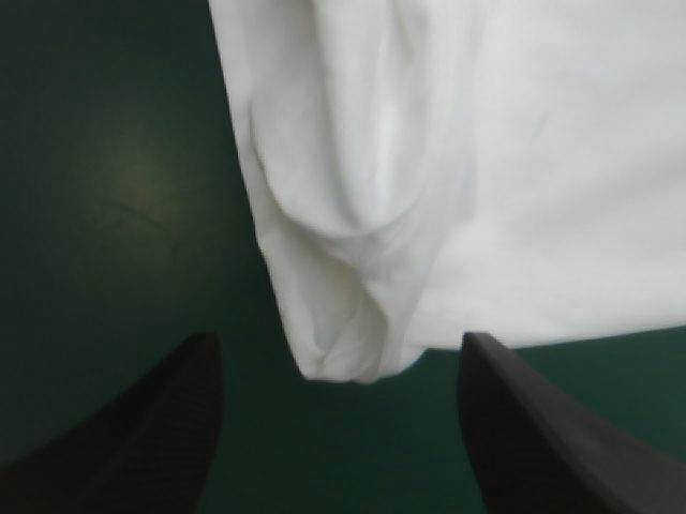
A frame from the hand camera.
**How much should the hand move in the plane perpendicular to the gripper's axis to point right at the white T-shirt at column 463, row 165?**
4.3 centimetres to the right, 2.7 centimetres up

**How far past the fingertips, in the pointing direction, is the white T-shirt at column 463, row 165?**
8.2 centimetres

